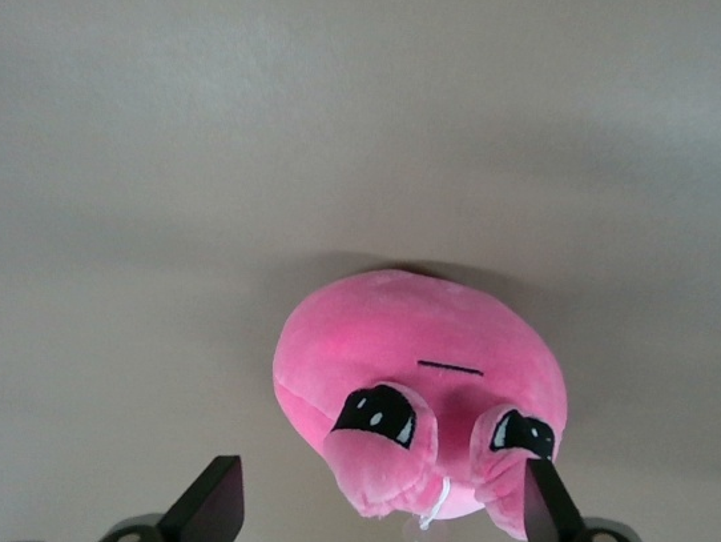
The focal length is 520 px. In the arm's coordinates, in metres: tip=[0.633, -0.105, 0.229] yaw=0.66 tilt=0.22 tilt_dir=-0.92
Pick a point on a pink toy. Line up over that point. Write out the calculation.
Pink toy: at (425, 390)
Going straight down, the gripper lands at: (395, 352)
Error right in the picture ~ 0.015 m
Error up in the picture ~ -0.015 m
Picture right, in the arm's axes = (cos(yaw), sin(yaw)) = (cos(0.66), sin(0.66)) = (0.790, 0.613)
Picture up, in the arm's axes = (-sin(yaw), cos(yaw)) = (-0.613, 0.790)
Move = error right * picture right + error up * picture up = 0.015 * (0.790, 0.613) + (-0.015) * (-0.613, 0.790) = (0.021, -0.003) m
Target = tip + move = (0.633, -0.105) + (0.021, -0.003) = (0.654, -0.108) m
Distance to move = sqrt(0.021**2 + (-0.003)**2) = 0.021 m
Lined up before the move (within 0.02 m)? 0.021 >= 0.02, so no
